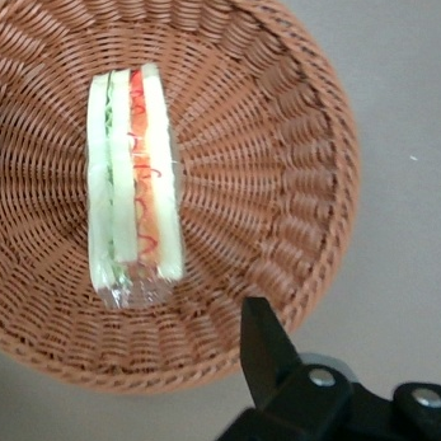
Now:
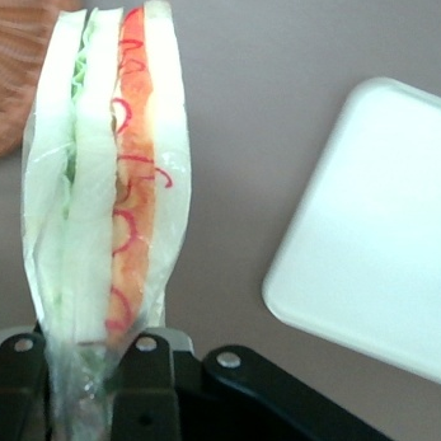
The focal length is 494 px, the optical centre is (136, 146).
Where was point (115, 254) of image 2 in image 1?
moved
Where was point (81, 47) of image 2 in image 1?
moved
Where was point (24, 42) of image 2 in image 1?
[236, 241]
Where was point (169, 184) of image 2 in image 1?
moved
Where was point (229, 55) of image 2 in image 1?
out of view
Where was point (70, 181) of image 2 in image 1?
moved
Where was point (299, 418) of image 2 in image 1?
on the gripper
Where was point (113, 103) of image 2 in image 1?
moved
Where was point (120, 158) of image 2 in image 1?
moved
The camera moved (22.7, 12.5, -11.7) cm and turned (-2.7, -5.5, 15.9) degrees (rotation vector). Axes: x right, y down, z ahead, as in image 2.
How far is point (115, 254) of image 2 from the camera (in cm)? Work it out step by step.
Same point in image 1: it moved, so can't triangulate
Depth ≈ 13.2 cm
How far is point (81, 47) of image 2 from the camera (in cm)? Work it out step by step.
Same point in image 1: it moved, so can't triangulate
Depth ≈ 18.6 cm
